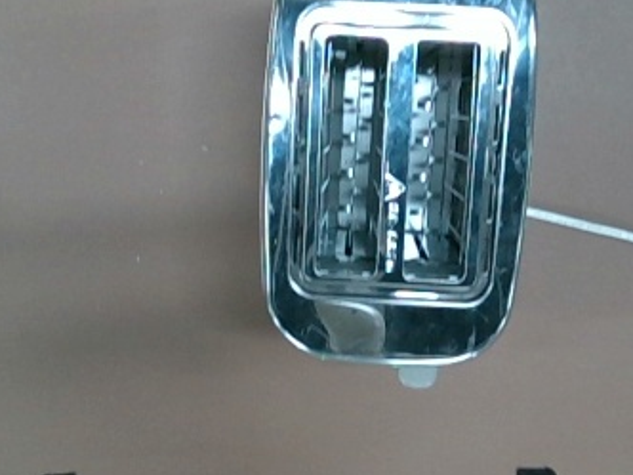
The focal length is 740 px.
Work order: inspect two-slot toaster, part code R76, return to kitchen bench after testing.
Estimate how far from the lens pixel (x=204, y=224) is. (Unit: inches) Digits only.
24.3
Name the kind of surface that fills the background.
A plain brown surface.
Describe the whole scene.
A shiny metal toaster with two empty slots is seen from above on a plain brown surface. A pale cord runs off to the right, and a light-coloured lever sticks out at the near end. Small dark tips, likely the gripper's fingers, show at the bottom edge.
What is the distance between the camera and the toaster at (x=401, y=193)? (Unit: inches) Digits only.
16.7
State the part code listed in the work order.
The part code listed is R76.
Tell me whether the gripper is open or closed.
It looks open.
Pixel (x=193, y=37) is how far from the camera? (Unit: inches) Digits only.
23.1
